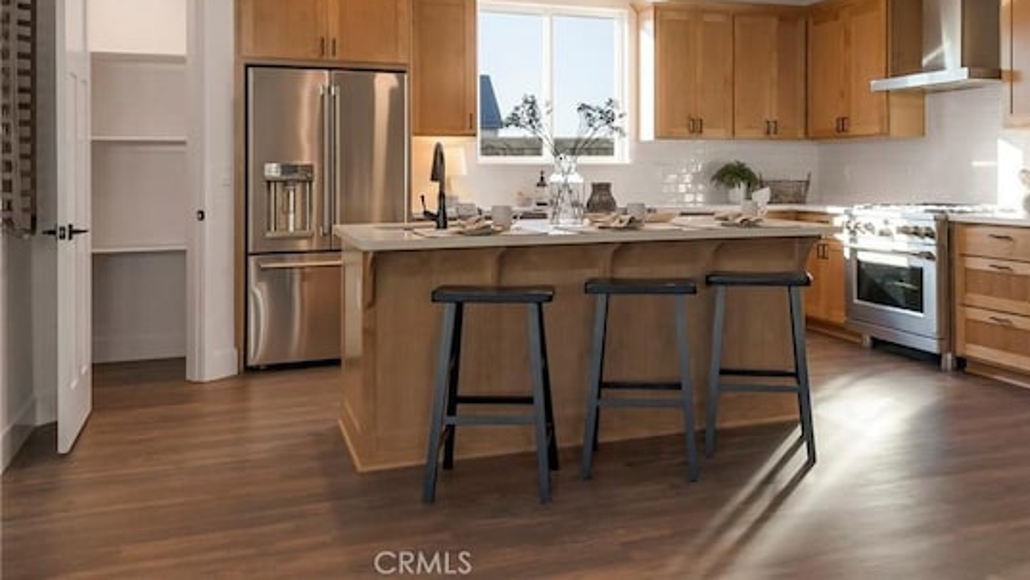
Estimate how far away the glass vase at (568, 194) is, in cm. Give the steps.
Edges: (567, 154), (567, 226)
Actual span: about 31.0 cm
Apparent span = 226 - 154 = 72 px
Focal length: about 910 px
Depth = focal length * actual span / apparent span = 910 * 31.0 / 72 = 391.8 cm
